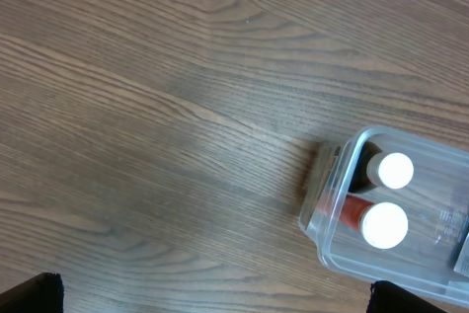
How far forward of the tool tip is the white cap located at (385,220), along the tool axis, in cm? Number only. 12.3
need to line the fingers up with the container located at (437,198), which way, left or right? right
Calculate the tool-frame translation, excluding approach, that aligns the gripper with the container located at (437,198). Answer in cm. right by 27.0; down by 12.0
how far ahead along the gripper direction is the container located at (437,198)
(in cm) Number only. 26.6
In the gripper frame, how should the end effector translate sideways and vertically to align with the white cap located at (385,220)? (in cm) right by 12.4; down by 5.6
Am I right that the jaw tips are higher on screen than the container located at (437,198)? no
